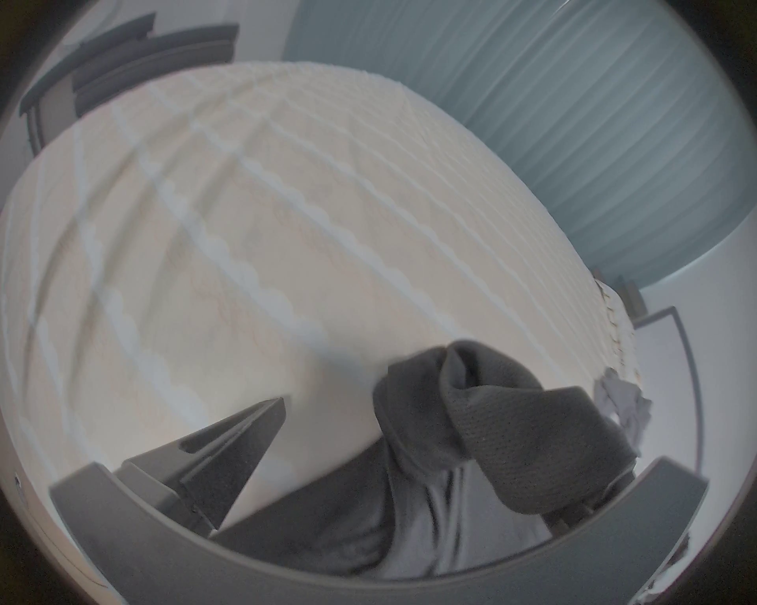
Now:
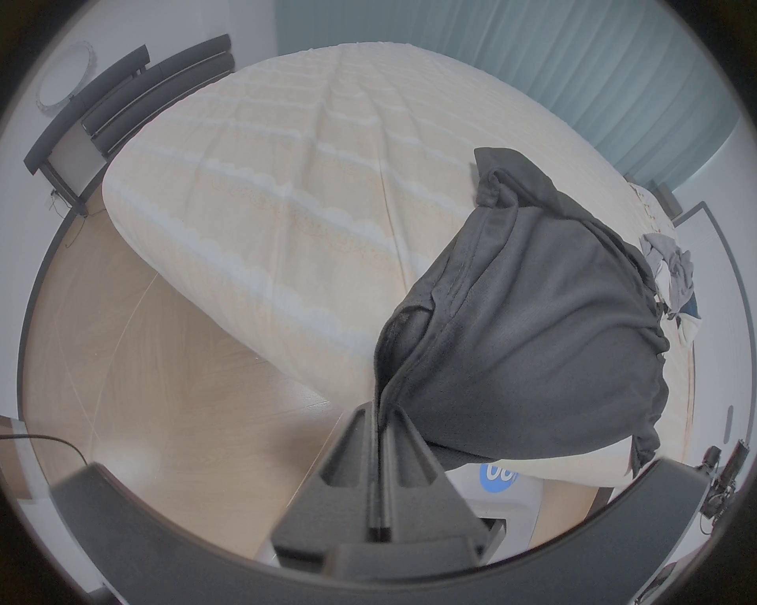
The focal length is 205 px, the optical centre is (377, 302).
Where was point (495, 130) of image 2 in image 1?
[404, 249]
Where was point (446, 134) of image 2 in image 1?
[224, 296]
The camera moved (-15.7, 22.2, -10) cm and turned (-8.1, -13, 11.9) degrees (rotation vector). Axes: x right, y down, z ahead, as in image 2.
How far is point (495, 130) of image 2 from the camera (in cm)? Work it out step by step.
In image 1: (404, 249)
Lens distortion: too large to triangulate
Depth ≈ 25.8 cm
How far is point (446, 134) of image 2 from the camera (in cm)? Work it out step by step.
In image 1: (224, 296)
Lens distortion: too large to triangulate
Depth ≈ 21.8 cm
